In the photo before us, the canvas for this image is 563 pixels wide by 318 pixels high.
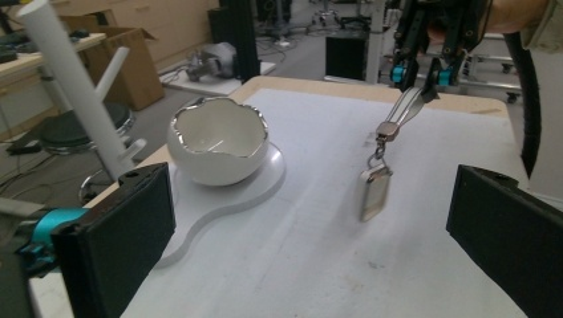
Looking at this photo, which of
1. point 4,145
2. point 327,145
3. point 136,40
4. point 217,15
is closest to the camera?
point 327,145

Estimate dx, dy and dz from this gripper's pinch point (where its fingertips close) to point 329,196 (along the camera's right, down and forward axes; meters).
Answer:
(0.056, 0.044, 0.276)

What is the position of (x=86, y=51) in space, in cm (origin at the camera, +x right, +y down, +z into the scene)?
(-125.3, -69.8, 184.0)

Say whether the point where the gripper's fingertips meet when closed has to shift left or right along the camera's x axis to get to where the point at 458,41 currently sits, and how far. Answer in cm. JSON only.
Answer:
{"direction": "right", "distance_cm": 15.7}

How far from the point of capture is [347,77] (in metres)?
2.137

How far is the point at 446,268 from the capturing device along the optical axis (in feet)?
0.965

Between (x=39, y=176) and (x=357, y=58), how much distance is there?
6.806 feet

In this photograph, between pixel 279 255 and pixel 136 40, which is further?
pixel 136 40

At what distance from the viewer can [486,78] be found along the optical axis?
2.044m

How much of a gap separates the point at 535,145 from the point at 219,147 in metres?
0.424

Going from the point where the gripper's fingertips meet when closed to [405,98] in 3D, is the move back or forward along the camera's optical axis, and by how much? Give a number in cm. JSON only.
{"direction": "forward", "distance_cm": 17.0}

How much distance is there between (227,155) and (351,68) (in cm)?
194.4

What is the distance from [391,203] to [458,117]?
0.913 feet

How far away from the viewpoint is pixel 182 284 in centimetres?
30.3

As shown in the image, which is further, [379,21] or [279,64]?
[279,64]

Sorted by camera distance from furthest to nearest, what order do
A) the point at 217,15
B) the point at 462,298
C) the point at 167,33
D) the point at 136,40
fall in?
the point at 217,15
the point at 167,33
the point at 136,40
the point at 462,298

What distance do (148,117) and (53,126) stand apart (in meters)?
1.101

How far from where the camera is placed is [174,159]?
36.6cm

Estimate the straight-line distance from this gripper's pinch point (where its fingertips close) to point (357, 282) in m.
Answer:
0.222

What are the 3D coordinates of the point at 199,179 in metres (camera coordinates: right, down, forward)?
(-0.105, 0.026, 0.370)

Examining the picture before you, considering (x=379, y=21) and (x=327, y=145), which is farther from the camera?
(x=379, y=21)

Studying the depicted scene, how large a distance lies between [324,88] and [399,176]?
1.211 ft

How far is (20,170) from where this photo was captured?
1.620 meters

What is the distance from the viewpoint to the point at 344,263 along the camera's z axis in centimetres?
30.9

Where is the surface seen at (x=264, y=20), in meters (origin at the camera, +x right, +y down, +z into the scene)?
(-0.206, -1.715, 3.546)

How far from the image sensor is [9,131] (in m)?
1.485

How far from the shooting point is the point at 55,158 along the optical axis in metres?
1.695
